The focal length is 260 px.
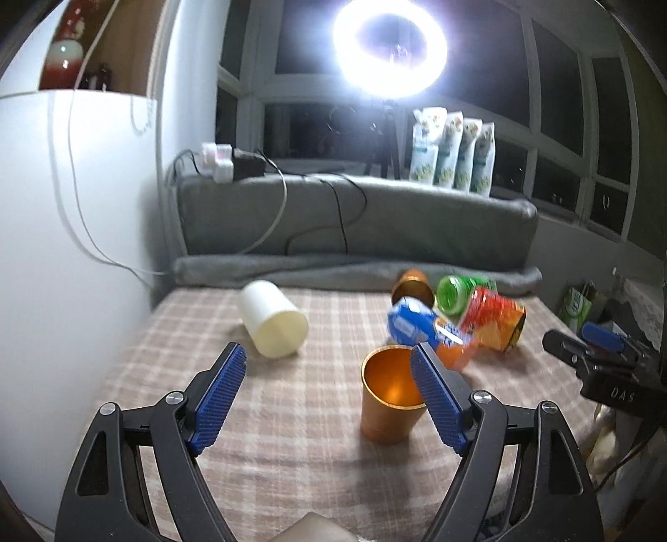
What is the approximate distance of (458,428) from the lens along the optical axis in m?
0.062

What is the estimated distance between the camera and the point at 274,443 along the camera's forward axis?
20.9 cm

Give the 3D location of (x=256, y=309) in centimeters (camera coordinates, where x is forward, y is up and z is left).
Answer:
(30.6, -4.0, 8.9)

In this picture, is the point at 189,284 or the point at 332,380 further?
the point at 189,284

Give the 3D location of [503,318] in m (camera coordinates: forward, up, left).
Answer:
(0.301, -0.058, -0.249)

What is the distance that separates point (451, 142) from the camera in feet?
1.854

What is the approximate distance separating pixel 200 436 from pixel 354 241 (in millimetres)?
459

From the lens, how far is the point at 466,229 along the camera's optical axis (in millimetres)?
488

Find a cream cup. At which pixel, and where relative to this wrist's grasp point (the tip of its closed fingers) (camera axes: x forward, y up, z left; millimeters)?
[273, 319], offset (161, -14, 64)

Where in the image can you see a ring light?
(390,46)

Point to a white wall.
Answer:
[75,250]

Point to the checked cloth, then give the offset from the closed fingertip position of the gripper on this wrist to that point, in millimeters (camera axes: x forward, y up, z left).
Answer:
[292, 417], offset (109, -112, 38)

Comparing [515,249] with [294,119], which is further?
[294,119]

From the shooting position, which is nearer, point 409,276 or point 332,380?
point 332,380

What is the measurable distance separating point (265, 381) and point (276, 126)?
1.167m

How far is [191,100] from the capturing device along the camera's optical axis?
1.523ft

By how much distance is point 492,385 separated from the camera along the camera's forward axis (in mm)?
272

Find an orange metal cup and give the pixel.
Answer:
[390, 398]

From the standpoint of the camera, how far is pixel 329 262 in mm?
489

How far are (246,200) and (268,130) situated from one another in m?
0.846

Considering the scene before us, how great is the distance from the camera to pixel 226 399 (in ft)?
0.285

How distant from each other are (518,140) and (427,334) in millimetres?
1496
